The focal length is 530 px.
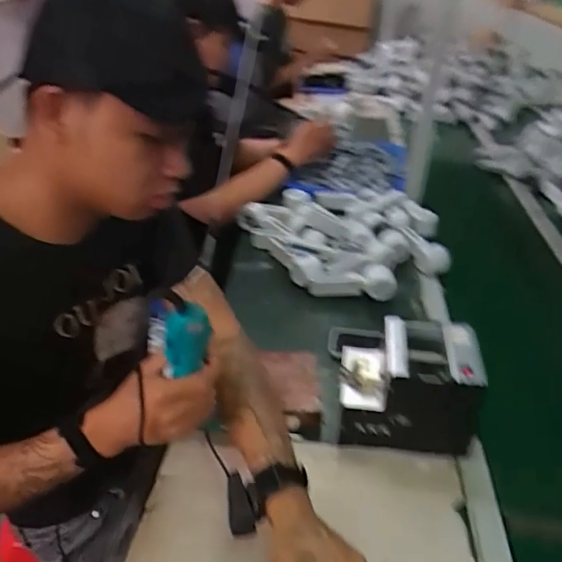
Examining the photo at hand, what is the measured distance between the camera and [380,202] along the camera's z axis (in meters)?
1.296

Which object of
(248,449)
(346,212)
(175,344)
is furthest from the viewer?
(346,212)

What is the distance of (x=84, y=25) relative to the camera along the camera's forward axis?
54.9 cm

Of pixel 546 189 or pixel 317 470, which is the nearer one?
pixel 317 470

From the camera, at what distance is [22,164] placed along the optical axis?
576 mm

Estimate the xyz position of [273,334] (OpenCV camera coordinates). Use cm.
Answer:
(-1.5, 10.8, 106.2)

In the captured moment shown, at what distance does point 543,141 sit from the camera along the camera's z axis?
5.172ft

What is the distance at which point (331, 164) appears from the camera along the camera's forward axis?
1548mm

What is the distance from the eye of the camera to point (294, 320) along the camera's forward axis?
1068mm

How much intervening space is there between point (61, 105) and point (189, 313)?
23.6cm

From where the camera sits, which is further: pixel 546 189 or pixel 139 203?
pixel 546 189

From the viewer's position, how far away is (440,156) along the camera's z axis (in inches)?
78.15

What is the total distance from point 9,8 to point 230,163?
1234 mm

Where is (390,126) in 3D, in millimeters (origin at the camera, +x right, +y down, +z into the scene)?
(419, -595, 2041)

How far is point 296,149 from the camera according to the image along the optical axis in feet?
5.133

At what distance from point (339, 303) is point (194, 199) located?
1.471 feet

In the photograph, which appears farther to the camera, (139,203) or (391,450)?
(391,450)

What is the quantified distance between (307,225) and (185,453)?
0.613m

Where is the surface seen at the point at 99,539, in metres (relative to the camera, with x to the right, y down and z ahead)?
(-0.268, 0.382, 0.785)

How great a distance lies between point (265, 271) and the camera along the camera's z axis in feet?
3.741

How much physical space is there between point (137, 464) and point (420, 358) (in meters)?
0.459

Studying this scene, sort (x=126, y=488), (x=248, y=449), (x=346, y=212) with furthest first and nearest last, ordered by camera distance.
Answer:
1. (x=346, y=212)
2. (x=126, y=488)
3. (x=248, y=449)

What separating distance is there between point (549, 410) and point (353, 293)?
40.53 inches
